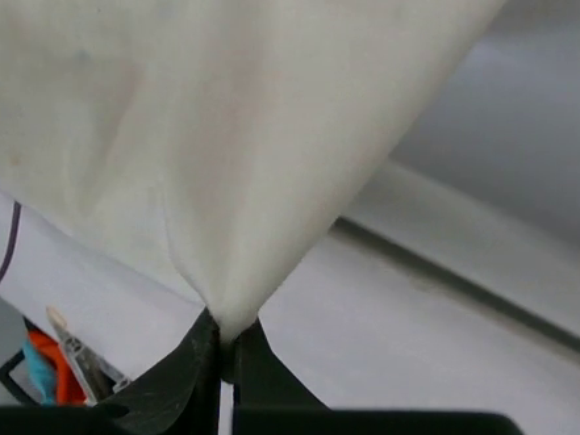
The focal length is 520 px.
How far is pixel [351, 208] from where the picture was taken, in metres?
I'd estimate 0.264 metres.
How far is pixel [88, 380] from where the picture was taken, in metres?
I'd estimate 0.824 metres.
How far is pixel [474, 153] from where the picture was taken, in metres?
I'd estimate 0.208 metres.
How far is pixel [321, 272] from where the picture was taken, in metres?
I'd estimate 0.299 metres.
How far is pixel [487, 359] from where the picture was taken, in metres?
I'd estimate 0.265 metres.
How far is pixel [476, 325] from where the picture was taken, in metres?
I'd estimate 0.254 metres.
